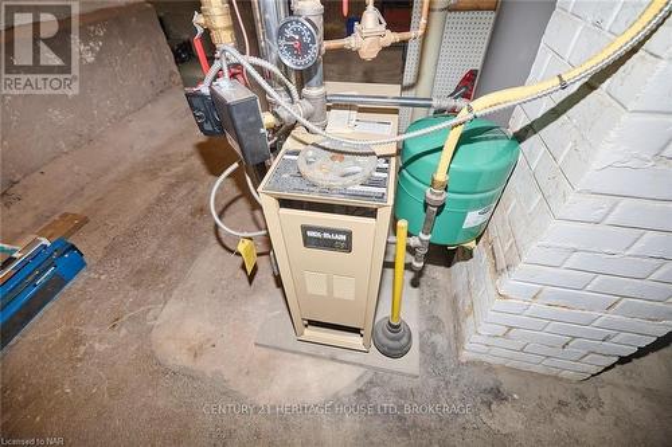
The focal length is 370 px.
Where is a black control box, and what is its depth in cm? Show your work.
Position in the image: (241, 120)
Endpoints: (222, 79), (260, 163)
Apparent size = √((260 - 222)² + (163 - 79)²) = 92 px
Physical size ≈ 16.0 cm
Depth = focal length · physical size / apparent size = 370 · 16.0 / 92 = 64.3 cm
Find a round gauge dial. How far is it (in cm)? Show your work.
Position in the image: (297, 43)
Endpoints: (292, 16), (303, 69)
Apparent size = √((303 - 292)² + (69 - 16)²) = 54 px
Physical size ≈ 9.6 cm
Depth = focal length · physical size / apparent size = 370 · 9.6 / 54 = 65.8 cm
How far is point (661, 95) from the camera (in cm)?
51.4
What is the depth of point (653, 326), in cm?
76.4
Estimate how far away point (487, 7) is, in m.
0.897
